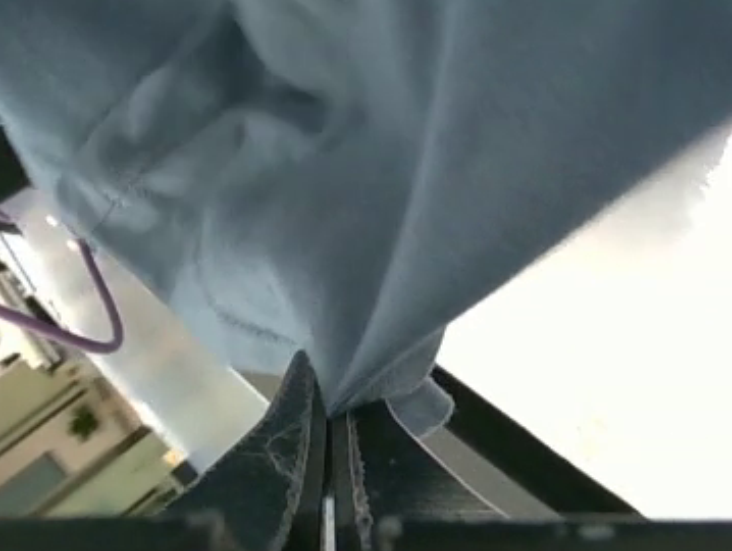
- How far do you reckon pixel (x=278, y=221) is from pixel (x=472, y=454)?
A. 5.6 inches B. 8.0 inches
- A.
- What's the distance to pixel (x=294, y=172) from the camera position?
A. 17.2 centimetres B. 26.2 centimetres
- A.
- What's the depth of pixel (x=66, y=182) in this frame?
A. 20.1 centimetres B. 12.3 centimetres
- A.
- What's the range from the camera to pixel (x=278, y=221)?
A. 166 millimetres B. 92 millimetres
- A.
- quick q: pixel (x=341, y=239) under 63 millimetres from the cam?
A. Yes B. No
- B.
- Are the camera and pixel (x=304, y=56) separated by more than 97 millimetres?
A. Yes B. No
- A.
